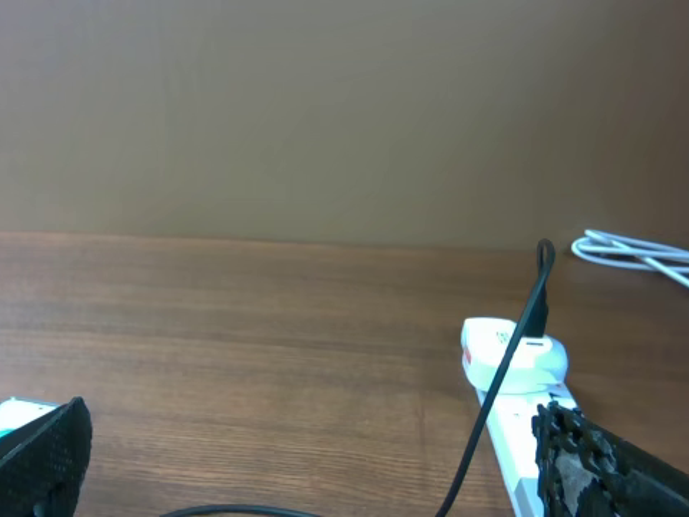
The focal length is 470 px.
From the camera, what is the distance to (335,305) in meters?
0.499

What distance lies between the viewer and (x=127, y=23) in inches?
20.87

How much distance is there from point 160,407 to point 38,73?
467mm

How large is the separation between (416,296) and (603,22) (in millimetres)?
372

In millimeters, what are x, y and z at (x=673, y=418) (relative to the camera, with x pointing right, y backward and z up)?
(254, -373, -124)

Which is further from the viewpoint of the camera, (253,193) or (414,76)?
(253,193)

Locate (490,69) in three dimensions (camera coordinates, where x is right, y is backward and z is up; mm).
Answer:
(171, -556, 222)

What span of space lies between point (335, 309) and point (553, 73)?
14.88 inches

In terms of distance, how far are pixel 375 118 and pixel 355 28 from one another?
0.105 metres

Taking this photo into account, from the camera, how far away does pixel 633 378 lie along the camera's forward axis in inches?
16.31

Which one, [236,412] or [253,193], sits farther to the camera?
[253,193]

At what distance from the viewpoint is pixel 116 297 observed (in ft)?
1.609

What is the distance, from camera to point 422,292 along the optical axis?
0.535 meters

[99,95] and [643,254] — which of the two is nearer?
[99,95]

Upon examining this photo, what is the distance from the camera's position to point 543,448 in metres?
0.097

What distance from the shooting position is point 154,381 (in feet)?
1.233

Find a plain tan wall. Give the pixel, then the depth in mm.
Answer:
(290,99), 569 mm

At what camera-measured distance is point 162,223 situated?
63.9 cm
